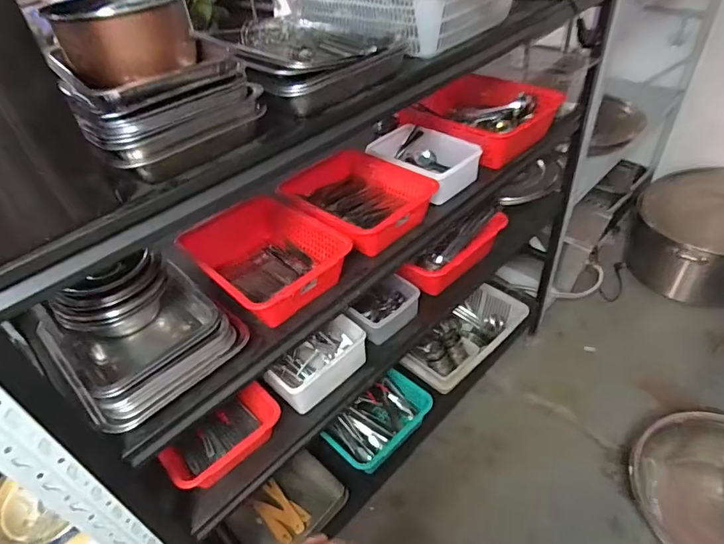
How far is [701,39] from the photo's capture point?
6.681 ft

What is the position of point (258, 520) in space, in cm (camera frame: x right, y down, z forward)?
(-30.2, 72.8, 133.9)

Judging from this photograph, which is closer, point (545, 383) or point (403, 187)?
point (403, 187)

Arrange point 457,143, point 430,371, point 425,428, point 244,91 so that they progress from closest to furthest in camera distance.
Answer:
point 244,91
point 457,143
point 430,371
point 425,428

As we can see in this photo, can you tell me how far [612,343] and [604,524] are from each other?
0.859m

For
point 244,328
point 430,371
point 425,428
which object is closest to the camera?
point 244,328

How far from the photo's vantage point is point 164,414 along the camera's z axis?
70.3cm

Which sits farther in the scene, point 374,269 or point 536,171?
point 536,171

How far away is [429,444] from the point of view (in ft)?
6.108

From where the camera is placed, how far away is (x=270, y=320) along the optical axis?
0.807 m

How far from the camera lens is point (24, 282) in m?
0.470

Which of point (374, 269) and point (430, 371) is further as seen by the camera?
point (430, 371)

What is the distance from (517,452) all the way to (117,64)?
5.173 ft

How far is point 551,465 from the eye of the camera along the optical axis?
5.005 feet

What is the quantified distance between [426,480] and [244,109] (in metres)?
1.562

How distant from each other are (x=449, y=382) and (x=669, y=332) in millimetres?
1199

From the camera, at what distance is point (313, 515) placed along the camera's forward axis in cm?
130.8

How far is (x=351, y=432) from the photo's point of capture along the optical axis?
4.846ft

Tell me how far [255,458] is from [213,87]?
0.748 m

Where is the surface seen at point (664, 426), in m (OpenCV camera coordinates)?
(0.972, 0.497, 1.467)

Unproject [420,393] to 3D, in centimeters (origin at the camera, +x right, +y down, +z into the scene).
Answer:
(19.7, 40.6, 153.5)

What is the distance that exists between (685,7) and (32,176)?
2.572 meters

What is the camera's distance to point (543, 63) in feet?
6.807
